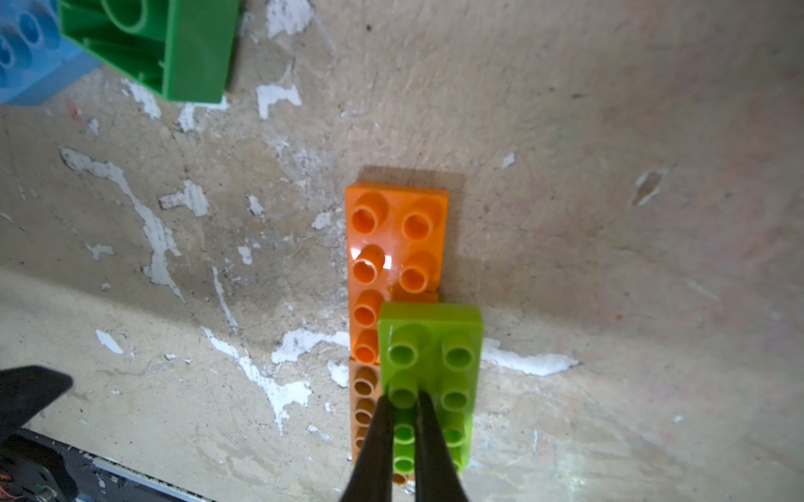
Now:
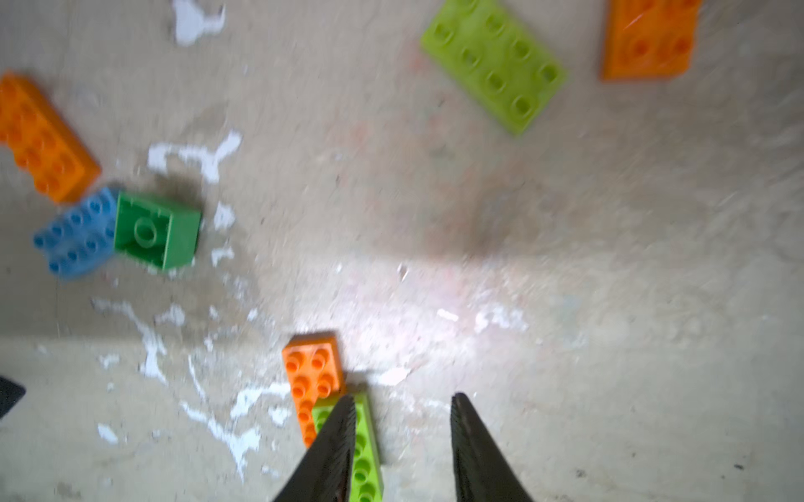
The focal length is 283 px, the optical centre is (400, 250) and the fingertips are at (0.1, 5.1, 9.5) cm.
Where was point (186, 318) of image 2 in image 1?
[210, 208]
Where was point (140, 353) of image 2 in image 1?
[141, 248]
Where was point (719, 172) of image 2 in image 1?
out of view
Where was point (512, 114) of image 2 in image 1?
out of view
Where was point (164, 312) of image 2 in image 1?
[175, 191]
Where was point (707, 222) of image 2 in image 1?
out of view
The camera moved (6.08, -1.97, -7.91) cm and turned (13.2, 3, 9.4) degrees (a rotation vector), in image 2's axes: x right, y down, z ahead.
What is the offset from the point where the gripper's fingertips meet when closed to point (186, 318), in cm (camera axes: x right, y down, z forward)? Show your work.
Match in image 1: (210, 208)
Lens distortion: small, but non-square pixels can throw off triangulation
Depth by eye ~ 18.6 cm
Right of the camera ~ -14.1 cm
Down from the camera ~ 4.2 cm
Offset = (right, down, depth) - fingertips = (-14.1, 4.2, 18.6) - (0.1, 5.1, 9.5) = (-14.2, -0.9, 9.1) cm
Between the fingers? no
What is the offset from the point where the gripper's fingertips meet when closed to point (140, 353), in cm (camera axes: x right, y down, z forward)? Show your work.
Match in image 1: (141, 248)
Lens distortion: small
Corrected for the turn = (141, 248) rotated by (-13.2, -3, -9.4) degrees = (109, 364)
Shift in x = 109 - 140 = -31 px
Pixels from centre = 109 - 400 = -291 px
Depth = (focal length * move right - pixels from centre * move ahead) / shift = (283 * 6.08 - (-291) * (-7.91)) / (-31) = (1720.64 - 2301.81) / (-31) = -581.17 / (-31) = 18.7 cm
Right of the camera ~ -17.3 cm
Down from the camera ~ 6.4 cm
Offset = (right, down, depth) - fingertips = (-17.3, 6.4, 18.7) - (0.1, 5.1, 9.5) = (-17.4, 1.3, 9.2) cm
Between the fingers? no
